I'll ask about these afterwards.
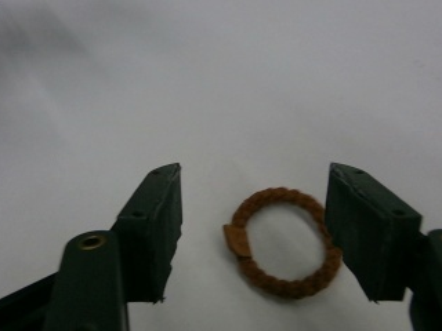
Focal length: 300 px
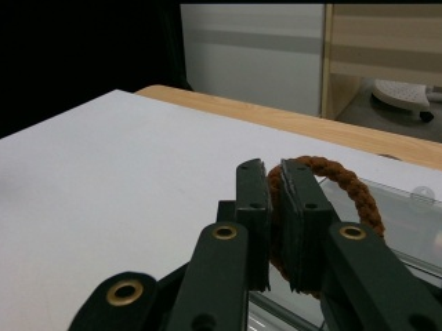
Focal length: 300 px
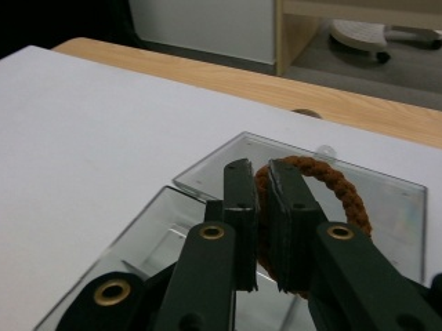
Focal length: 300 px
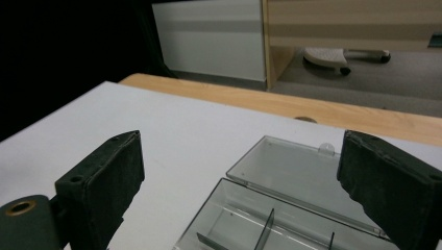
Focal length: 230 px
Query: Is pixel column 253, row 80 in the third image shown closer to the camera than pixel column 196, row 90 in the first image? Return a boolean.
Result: False
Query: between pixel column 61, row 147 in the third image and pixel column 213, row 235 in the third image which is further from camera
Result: pixel column 61, row 147 in the third image
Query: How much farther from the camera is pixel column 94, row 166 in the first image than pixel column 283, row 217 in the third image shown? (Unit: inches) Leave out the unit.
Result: 4.3
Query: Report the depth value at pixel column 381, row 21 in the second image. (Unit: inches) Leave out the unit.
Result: 47.2
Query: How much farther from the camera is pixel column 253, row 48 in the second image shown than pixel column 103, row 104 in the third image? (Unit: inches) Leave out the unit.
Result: 46.1
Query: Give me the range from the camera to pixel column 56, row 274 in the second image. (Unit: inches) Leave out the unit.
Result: 11.0
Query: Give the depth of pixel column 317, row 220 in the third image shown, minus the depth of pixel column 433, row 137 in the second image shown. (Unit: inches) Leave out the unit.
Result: -53.9
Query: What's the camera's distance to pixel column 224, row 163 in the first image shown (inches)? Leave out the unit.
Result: 7.0
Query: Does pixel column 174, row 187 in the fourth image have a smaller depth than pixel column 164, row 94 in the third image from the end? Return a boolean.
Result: True
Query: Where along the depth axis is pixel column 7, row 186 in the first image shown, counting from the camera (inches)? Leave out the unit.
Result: 7.1
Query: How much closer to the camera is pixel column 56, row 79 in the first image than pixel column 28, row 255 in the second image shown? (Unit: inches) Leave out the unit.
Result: 2.5
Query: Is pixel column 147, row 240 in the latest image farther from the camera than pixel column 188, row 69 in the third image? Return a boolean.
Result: False
